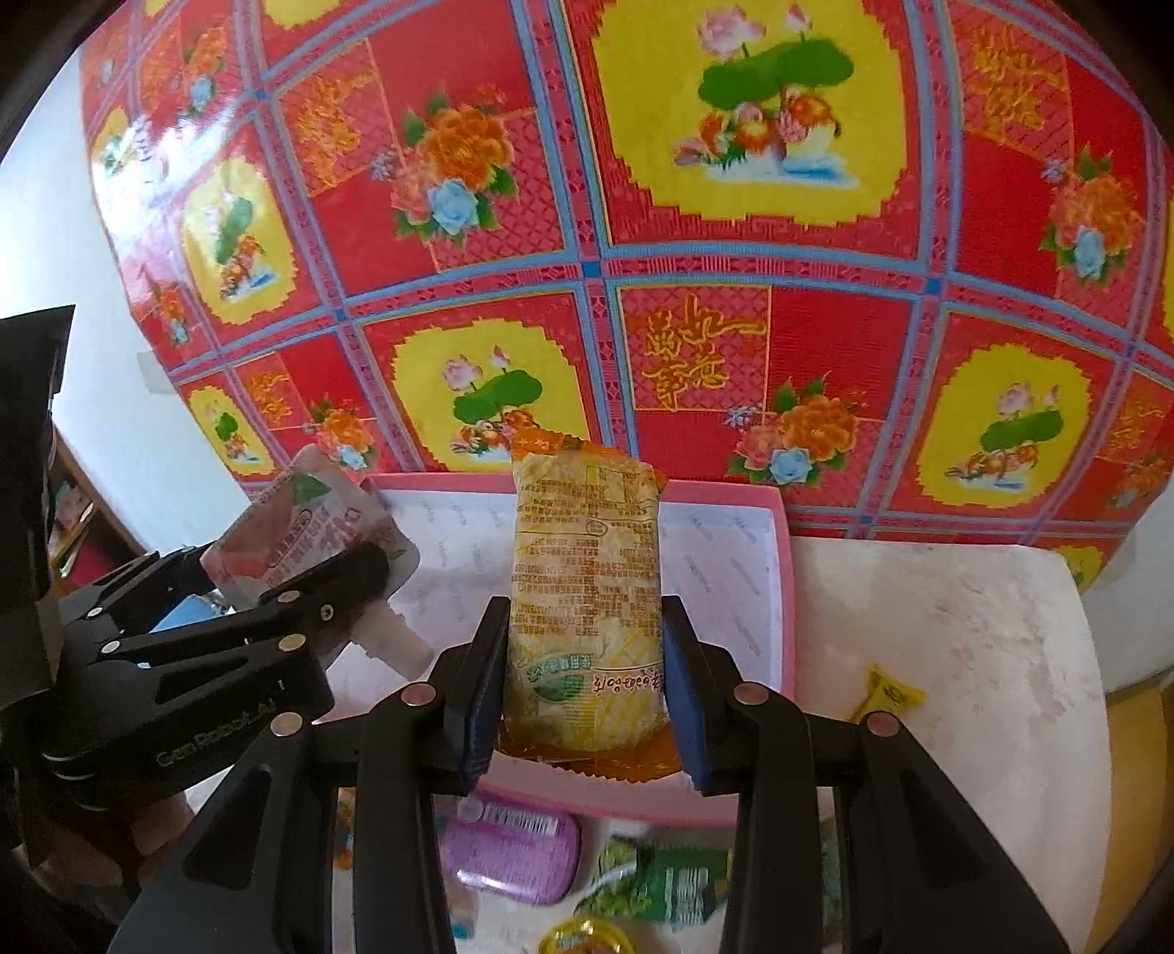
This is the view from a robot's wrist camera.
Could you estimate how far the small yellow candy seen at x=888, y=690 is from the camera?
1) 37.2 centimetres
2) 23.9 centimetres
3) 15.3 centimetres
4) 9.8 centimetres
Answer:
3
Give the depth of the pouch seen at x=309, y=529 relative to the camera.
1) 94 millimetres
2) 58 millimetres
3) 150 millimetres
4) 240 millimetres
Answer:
3
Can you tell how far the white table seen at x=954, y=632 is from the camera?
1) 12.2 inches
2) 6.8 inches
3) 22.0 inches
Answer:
2
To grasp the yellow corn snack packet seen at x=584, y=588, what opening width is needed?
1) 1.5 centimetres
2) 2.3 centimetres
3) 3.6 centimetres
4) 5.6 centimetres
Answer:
3
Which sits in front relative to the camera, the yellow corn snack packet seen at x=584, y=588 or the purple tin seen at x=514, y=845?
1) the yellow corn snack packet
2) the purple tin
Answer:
1
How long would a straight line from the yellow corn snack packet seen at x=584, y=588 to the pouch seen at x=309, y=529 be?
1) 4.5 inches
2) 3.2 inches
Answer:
1
